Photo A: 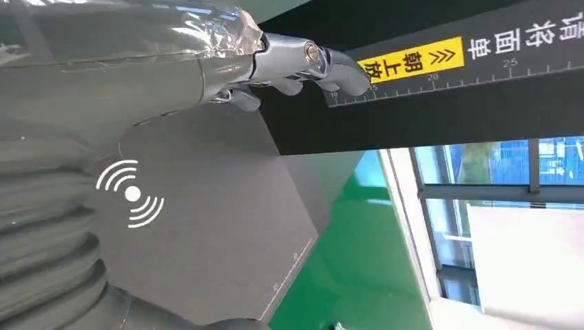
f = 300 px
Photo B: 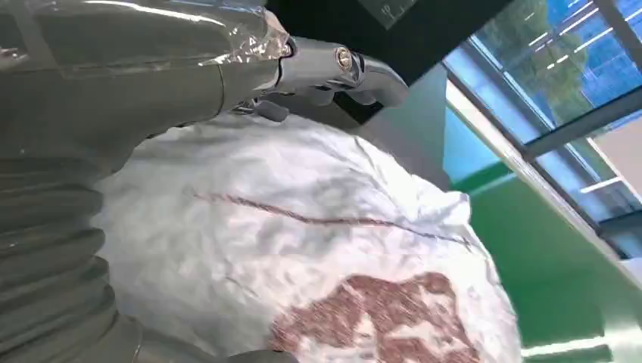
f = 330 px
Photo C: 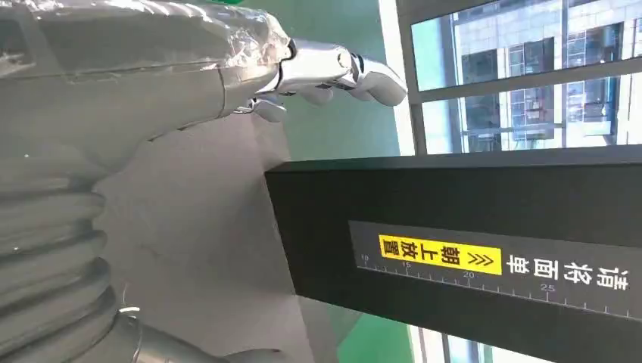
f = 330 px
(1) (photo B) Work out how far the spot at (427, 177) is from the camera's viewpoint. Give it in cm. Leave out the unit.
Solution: 29.6
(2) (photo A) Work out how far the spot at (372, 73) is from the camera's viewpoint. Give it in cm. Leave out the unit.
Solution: 19.7
